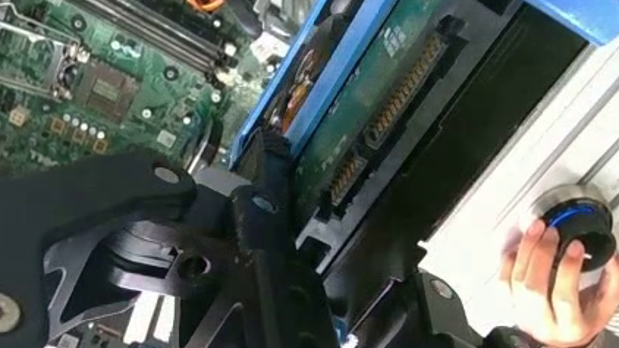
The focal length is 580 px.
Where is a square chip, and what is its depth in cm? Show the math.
Pixel: (106, 90)
Edge pixels: (81, 79), (130, 102)
Apparent size = sqrt((130 - 81)^2 + (102 - 79)^2) = 54 px
True size: about 4.1 cm
Depth = focal length * true size / apparent size = 580 * 4.1 / 54 = 44.0 cm
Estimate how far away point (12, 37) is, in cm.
43.3
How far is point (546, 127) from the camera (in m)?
0.484
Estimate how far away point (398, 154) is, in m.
0.119
